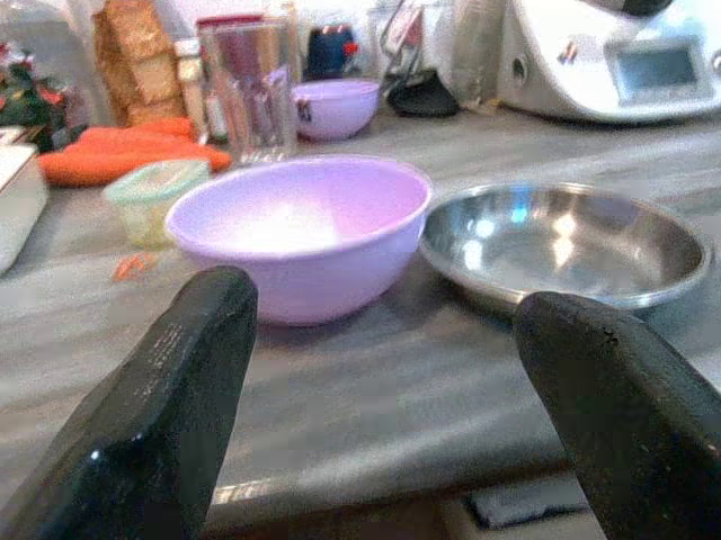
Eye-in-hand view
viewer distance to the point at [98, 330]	11 inches
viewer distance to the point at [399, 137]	24 inches
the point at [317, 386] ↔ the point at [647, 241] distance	8 inches
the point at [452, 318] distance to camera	10 inches
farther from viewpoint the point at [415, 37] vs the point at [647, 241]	the point at [415, 37]
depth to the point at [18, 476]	7 inches
